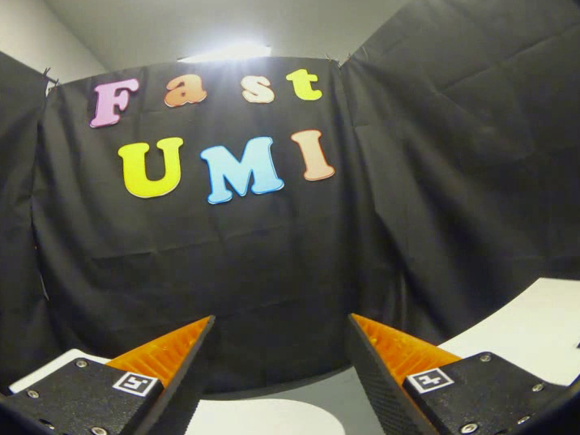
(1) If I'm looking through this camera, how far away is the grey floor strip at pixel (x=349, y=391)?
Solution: 0.995 m from the camera.
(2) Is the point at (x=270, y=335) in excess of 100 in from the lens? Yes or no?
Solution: No
